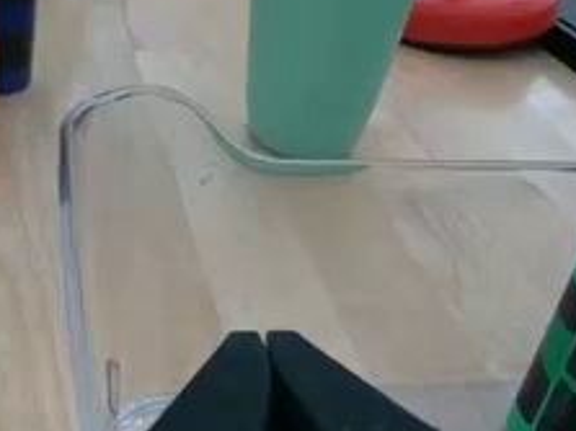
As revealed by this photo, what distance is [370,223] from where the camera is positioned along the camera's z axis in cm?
38.9

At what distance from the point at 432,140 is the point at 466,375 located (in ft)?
0.614

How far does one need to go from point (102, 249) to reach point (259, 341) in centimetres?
24.7

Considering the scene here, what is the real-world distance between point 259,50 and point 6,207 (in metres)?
0.144

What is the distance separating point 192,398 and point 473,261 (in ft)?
1.006

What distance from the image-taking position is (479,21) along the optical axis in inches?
22.63

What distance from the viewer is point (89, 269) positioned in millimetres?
326

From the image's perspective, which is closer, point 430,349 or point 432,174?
point 430,349

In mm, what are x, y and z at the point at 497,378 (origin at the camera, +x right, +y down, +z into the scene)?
(74, 59, 315)

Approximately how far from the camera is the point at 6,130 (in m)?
0.404

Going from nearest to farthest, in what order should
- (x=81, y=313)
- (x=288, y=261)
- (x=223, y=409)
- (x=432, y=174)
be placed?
(x=223, y=409) → (x=81, y=313) → (x=288, y=261) → (x=432, y=174)

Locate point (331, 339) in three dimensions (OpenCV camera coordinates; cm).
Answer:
(1.5, 4.6, 31.6)

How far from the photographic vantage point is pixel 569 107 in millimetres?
537

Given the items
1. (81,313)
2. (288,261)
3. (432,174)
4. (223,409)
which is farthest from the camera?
(432,174)

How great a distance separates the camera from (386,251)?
0.373 m

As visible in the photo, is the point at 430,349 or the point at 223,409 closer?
the point at 223,409

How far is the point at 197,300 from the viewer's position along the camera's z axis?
0.321 m

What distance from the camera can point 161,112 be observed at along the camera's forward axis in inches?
17.61

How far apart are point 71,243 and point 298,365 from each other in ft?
0.845

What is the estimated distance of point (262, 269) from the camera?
346 millimetres

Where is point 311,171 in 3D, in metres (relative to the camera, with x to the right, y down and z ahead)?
(0.010, -0.021, 0.419)

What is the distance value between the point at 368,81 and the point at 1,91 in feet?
0.629
